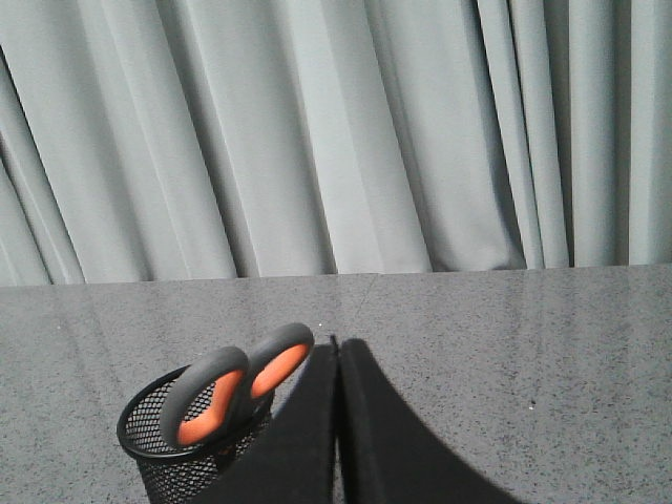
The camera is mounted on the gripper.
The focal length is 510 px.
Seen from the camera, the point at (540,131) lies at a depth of 59.8 cm.
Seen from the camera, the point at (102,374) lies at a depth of 54.8 cm.
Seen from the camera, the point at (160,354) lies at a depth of 56.9 cm.
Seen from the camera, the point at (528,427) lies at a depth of 37.5 cm.
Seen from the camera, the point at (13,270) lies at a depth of 86.8 cm.
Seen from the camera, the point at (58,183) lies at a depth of 77.0 cm.
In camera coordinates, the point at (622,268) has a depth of 58.1 cm.
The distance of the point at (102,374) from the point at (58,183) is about 35.9 cm.
